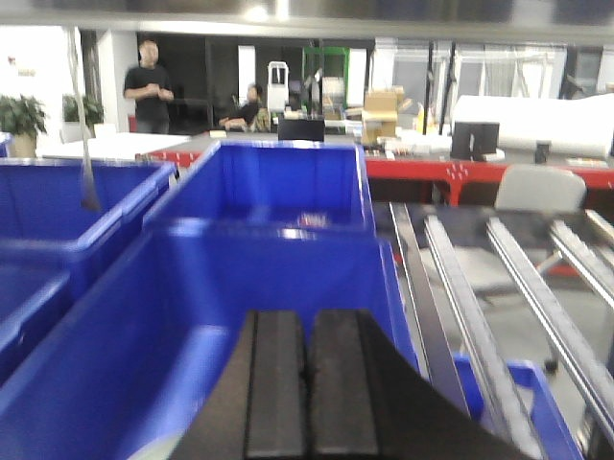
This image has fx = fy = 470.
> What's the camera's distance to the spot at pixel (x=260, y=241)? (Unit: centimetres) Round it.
67
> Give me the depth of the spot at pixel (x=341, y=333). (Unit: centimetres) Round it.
10
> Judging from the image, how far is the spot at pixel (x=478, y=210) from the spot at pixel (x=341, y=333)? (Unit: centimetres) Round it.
111
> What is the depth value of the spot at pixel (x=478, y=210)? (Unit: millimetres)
1138
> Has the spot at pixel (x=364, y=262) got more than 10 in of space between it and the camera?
yes
